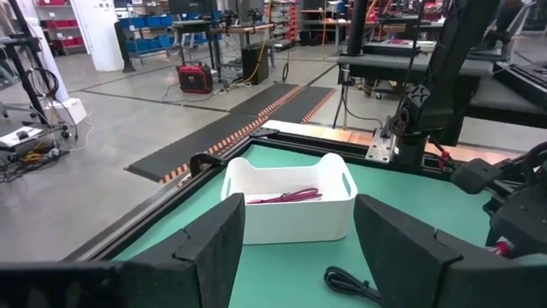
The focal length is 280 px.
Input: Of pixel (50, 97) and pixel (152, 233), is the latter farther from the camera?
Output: no
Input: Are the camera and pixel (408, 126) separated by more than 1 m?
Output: no
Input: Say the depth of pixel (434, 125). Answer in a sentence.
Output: From the viewpoint of this photo, pixel (434, 125) is 0.501 m away.
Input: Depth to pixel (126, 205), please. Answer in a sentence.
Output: As far as I can tell, pixel (126, 205) is 1.839 m from the camera.
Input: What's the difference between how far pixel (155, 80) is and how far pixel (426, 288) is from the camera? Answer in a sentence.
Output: The camera's distance to pixel (155, 80) is greater than its distance to pixel (426, 288) by 4.627 m.
